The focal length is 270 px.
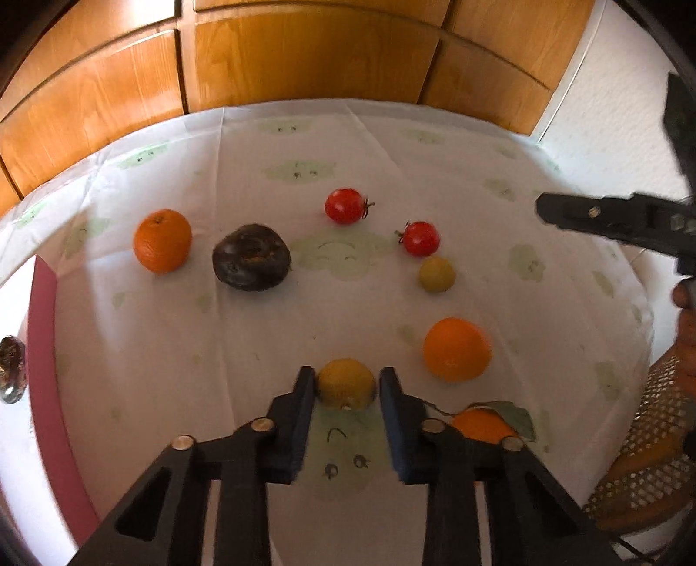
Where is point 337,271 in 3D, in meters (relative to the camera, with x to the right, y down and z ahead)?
(-0.005, -0.020, 0.165)

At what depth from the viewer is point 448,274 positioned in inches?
6.25

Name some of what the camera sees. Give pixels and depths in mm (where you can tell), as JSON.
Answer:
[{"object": "lemon", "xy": [346, 383], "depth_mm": 104}, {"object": "orange", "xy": [162, 240], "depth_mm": 122}, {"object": "small yellow-green fruit", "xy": [437, 274], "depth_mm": 158}, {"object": "leaf", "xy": [519, 419], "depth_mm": 95}, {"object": "tabletop", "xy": [173, 349], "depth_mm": 121}, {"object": "patterned sleeve", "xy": [647, 443]}]

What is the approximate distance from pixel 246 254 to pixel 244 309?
3.1 centimetres

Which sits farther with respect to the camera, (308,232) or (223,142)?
(223,142)

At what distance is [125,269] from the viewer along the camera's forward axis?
0.443ft

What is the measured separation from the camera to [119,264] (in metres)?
0.136

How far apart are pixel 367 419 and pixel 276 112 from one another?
13.48 inches

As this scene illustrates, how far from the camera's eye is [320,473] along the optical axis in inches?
4.18

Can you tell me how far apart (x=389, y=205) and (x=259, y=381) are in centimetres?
16.4

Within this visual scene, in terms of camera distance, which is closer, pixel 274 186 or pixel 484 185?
pixel 274 186

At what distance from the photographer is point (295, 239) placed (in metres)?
0.172

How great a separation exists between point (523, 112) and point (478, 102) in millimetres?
162

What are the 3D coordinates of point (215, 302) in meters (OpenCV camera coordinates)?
(-0.074, 0.000, 0.139)

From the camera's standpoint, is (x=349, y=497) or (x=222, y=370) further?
(x=222, y=370)

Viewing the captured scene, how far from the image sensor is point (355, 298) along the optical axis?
0.515 feet

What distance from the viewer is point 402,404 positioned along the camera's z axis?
90 mm

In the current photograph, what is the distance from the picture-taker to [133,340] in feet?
0.382
